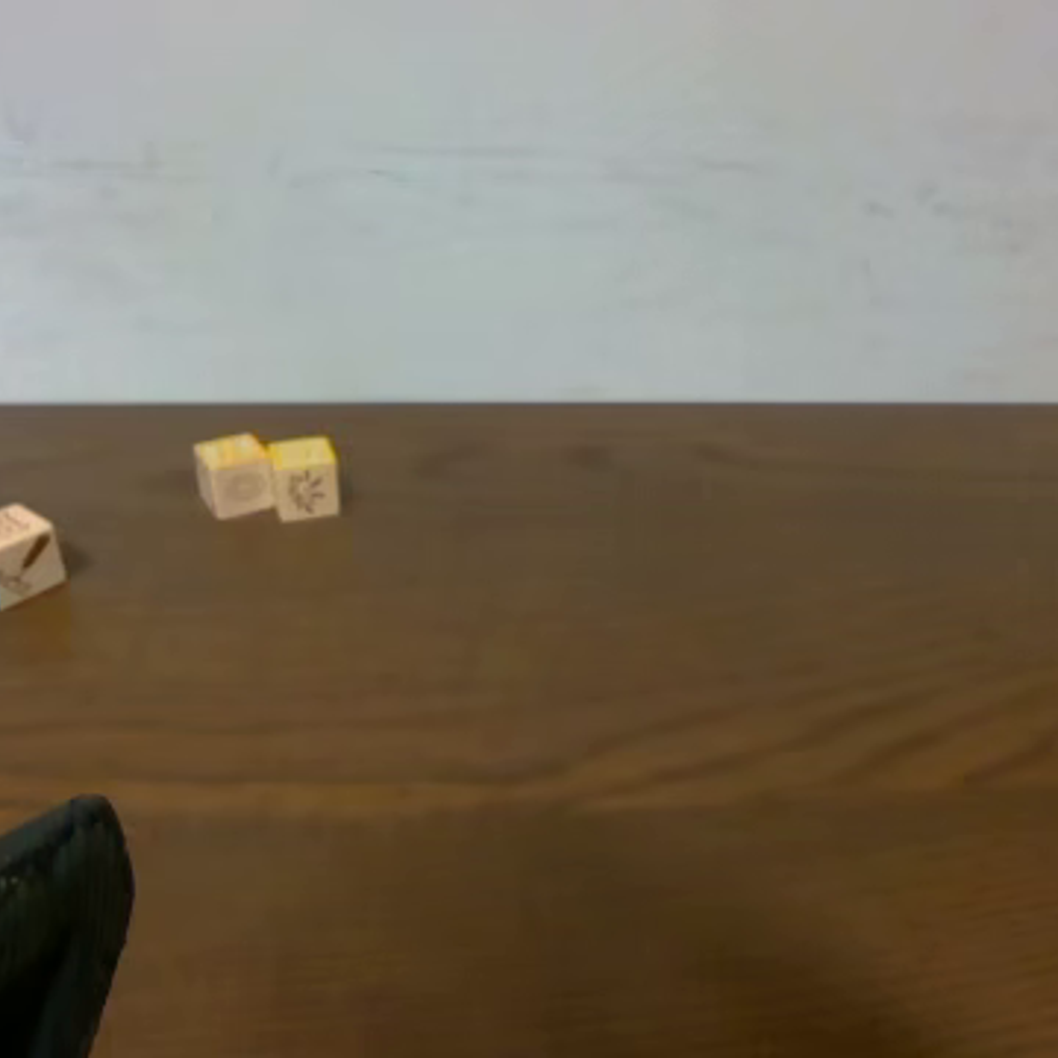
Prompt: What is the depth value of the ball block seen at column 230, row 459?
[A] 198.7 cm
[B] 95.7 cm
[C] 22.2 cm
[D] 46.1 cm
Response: D

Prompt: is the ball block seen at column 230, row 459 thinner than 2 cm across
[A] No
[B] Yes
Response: A

